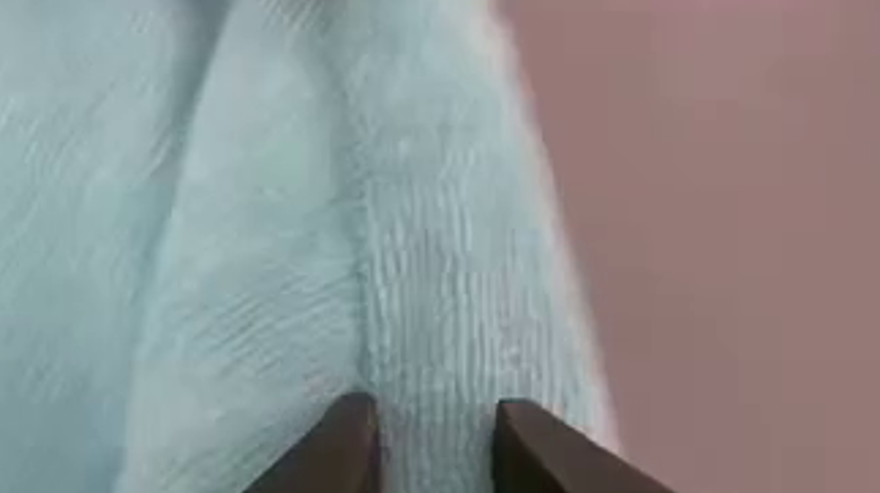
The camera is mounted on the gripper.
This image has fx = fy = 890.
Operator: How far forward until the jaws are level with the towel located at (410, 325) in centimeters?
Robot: 2.5
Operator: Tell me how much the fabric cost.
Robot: Can't tell from the photo.
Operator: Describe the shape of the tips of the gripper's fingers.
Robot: The dark fingers narrow toward blunt tips, each with a slanted outer edge.
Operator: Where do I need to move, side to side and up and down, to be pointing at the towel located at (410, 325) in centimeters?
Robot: left: 0.2 / up: 0.6
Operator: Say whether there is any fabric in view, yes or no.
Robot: Yes, there is.
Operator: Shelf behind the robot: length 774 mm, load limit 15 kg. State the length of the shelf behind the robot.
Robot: The shelf behind the robot is 774 mm long.
